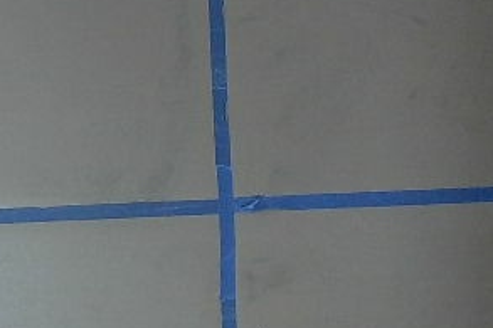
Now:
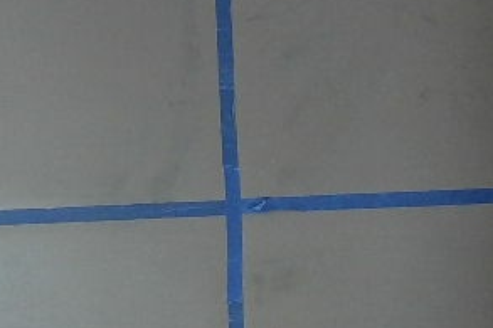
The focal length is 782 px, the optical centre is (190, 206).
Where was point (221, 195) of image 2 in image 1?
[214, 194]
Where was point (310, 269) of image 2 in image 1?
[302, 267]
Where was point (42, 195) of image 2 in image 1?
[38, 194]
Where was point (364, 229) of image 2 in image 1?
[355, 228]
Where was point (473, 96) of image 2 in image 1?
[462, 97]
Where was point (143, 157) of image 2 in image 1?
[138, 156]
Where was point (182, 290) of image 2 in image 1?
[176, 287]
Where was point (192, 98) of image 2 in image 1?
[186, 98]
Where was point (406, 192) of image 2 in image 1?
[396, 191]
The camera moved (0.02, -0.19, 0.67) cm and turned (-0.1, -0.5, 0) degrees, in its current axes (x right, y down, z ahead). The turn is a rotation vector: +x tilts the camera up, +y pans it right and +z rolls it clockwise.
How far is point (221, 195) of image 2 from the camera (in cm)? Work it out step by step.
Same point in image 1: (214, 194)
Lens distortion: small
With the camera's turn undone = (214, 194) rotated by (0.1, 0.5, 0) degrees = (221, 193)
Parallax in y = 193 − 195 = -2 px, too small to triangulate
Depth ≈ 50.3 cm
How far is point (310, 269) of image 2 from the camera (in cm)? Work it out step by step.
Same point in image 1: (302, 267)
Lens distortion: small
With the camera's turn undone = (302, 267) rotated by (0.1, 0.5, 0) degrees = (309, 266)
Parallax in y = 266 − 269 = -3 px, too small to triangulate
Depth ≈ 50.8 cm
